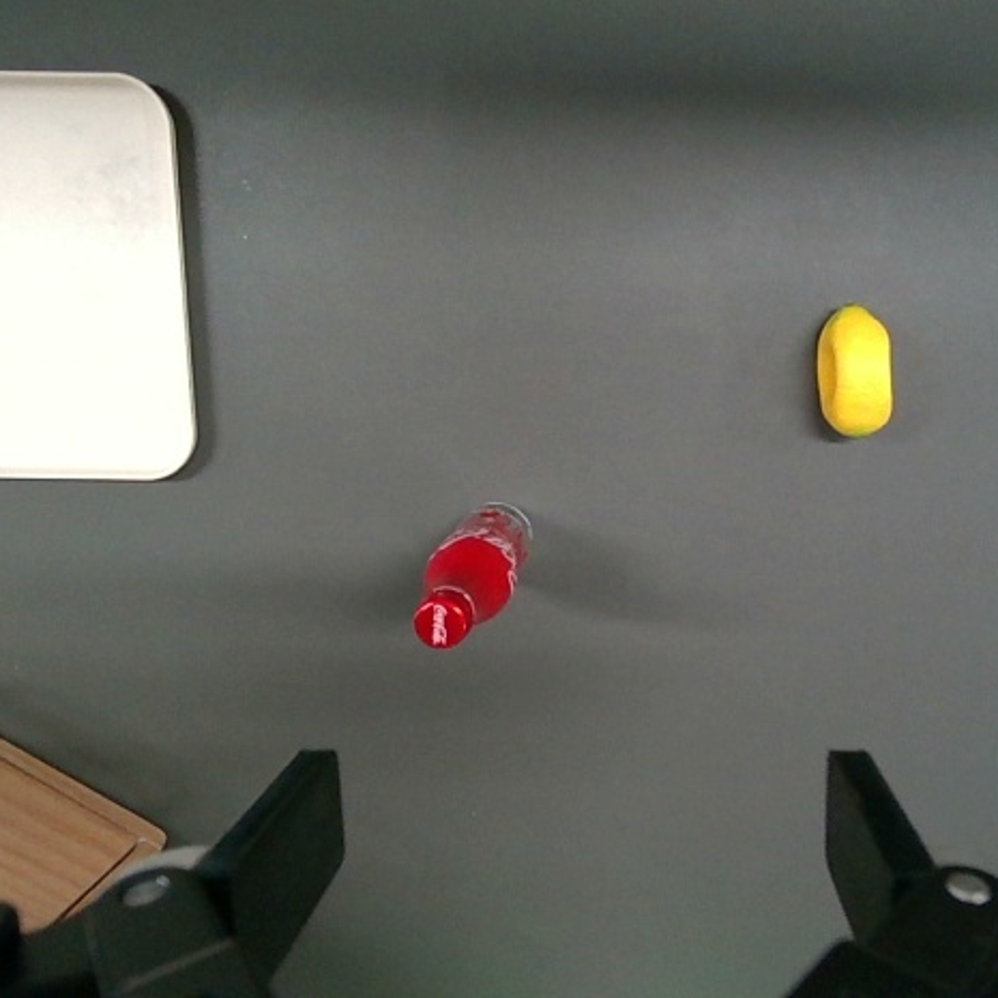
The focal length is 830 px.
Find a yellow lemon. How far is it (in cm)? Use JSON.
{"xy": [853, 372], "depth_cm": 52.9}
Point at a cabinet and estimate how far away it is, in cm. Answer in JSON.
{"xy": [18, 829], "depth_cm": 56.1}
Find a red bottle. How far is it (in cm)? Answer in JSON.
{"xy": [468, 580], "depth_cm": 44.7}
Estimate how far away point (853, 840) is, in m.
0.122
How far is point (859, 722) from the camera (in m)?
0.623
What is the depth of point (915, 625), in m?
0.610
